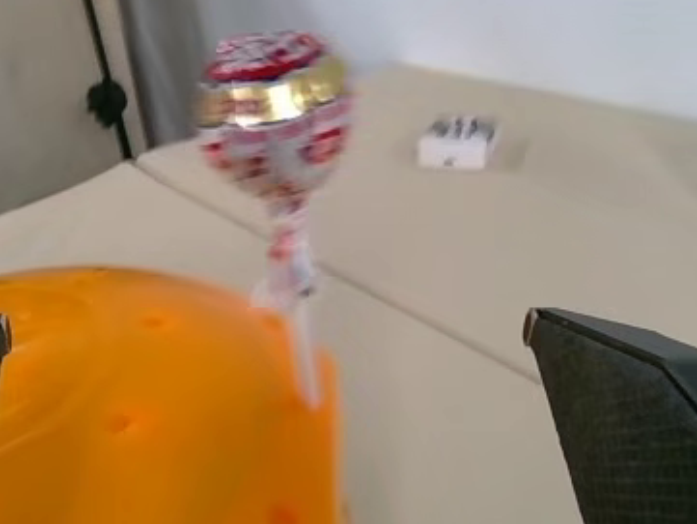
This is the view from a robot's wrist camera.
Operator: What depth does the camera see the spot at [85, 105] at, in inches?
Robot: Roughly 38.9 in from the viewpoint.
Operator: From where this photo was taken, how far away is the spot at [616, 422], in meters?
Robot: Approximately 0.086 m.
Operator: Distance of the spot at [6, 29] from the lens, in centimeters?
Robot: Around 89.7 cm.
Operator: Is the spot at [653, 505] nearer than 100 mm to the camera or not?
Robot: Yep
